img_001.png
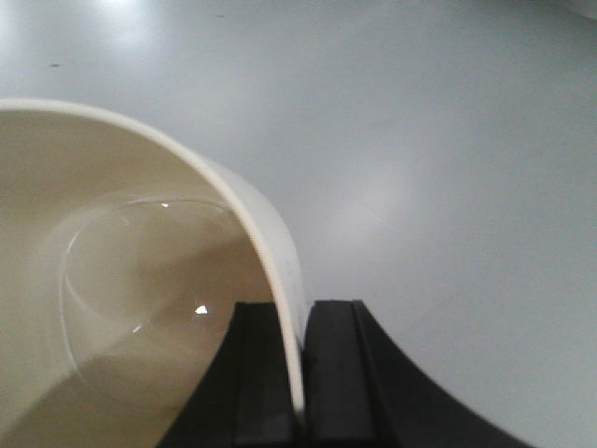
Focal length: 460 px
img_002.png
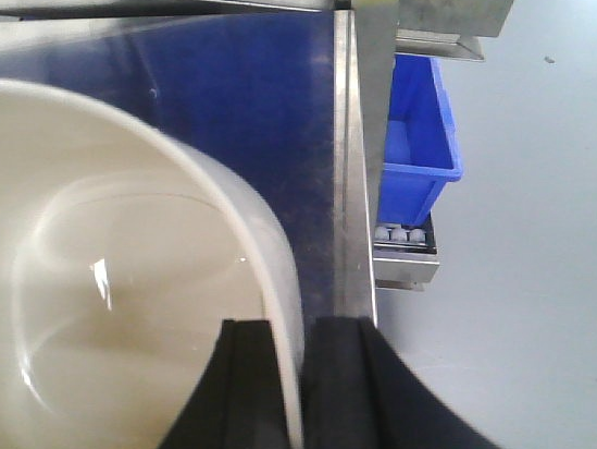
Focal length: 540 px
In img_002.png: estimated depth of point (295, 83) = 468 millimetres.
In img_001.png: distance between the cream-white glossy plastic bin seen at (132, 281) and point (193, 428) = 118 millimetres.
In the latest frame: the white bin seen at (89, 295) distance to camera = 189 millimetres.
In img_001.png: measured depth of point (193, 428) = 73 millimetres.
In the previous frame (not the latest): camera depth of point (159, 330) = 179 millimetres.
